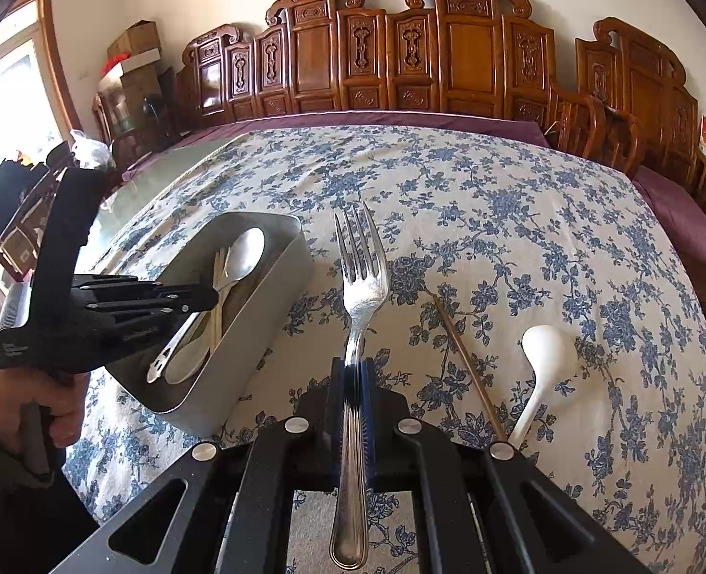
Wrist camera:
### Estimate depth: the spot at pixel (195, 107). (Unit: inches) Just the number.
57.0

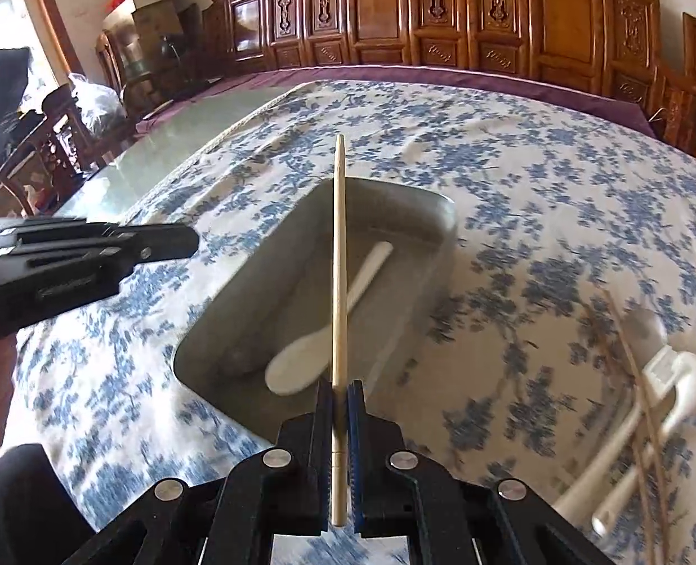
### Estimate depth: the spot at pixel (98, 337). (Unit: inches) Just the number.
11.4

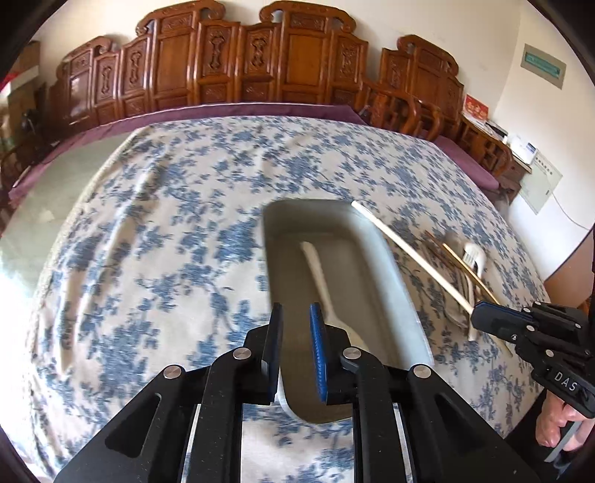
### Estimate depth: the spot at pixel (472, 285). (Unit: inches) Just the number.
10.2

